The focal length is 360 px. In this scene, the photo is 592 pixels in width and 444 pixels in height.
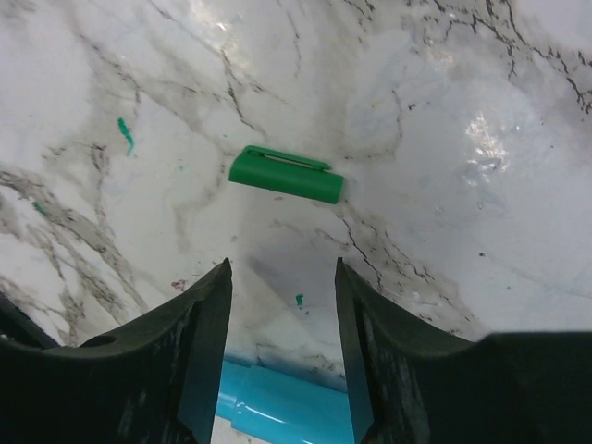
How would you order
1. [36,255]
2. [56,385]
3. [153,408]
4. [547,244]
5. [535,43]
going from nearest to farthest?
[56,385] → [153,408] → [535,43] → [547,244] → [36,255]

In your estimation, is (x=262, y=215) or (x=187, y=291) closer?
(x=187, y=291)

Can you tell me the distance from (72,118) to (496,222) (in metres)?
0.173

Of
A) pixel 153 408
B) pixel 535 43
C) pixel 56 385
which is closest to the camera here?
pixel 56 385

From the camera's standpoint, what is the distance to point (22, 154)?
16.2 cm

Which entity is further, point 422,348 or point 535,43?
point 535,43

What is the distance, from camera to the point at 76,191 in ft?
0.543

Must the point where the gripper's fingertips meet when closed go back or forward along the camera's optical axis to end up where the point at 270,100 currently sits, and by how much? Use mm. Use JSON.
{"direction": "back", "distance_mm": 20}

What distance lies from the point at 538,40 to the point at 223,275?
12.5 centimetres

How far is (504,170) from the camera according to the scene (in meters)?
0.125

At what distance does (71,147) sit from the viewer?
15.5cm

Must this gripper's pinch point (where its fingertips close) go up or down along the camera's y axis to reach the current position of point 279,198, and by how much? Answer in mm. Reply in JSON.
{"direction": "up", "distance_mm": 30}

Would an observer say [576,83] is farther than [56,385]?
Yes

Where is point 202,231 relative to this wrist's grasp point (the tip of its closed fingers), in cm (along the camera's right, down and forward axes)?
(-3.7, -1.6, 1.3)

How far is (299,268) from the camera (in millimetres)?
160

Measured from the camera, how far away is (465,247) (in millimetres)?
140

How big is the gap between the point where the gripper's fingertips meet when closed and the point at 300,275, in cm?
1.5

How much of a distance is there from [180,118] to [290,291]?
87 millimetres

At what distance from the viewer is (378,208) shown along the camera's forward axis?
0.140m

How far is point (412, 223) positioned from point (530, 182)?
0.042 metres

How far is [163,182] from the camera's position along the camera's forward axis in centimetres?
15.4

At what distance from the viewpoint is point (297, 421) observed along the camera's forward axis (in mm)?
169

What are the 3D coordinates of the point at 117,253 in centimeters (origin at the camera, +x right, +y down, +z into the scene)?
(-8.9, 1.5, 17.8)

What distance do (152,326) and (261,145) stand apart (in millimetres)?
79

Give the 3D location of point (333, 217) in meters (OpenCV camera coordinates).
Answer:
(0.014, -0.002, 0.146)

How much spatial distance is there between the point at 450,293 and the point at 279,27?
0.121m

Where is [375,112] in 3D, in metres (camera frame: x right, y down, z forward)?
(0.026, -0.038, 0.124)
